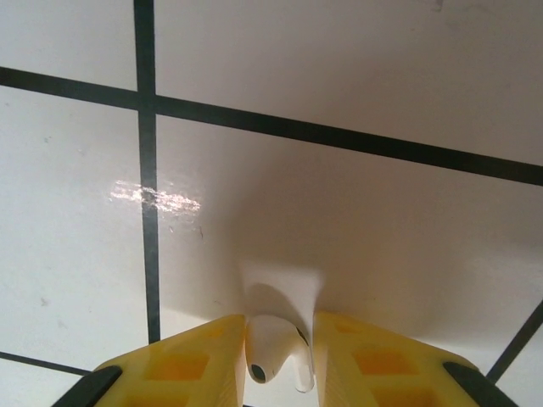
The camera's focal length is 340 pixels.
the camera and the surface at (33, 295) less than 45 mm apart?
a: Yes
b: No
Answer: b
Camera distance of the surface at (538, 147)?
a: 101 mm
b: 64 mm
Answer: b
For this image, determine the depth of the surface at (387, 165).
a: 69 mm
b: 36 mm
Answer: a
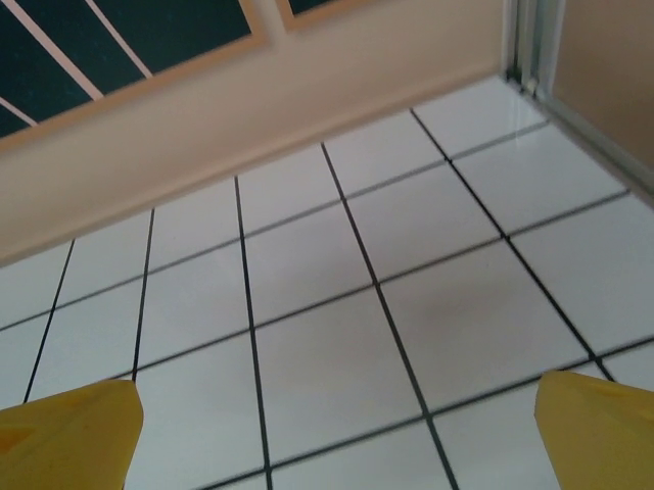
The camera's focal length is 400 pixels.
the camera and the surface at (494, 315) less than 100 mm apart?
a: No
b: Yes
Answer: a
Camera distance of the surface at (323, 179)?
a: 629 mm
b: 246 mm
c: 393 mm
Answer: c
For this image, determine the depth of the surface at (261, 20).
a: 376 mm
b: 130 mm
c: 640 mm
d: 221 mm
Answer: a
